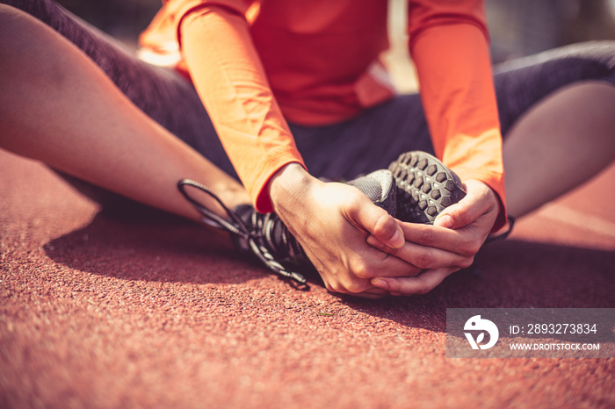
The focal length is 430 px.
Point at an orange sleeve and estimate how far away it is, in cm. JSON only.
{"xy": [237, 96], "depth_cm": 45.0}
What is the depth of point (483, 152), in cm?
47.1
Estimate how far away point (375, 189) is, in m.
0.413
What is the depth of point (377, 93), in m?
0.720
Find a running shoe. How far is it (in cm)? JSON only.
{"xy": [272, 227], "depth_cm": 47.6}
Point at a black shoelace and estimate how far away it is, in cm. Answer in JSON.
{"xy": [245, 230], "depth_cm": 49.6}
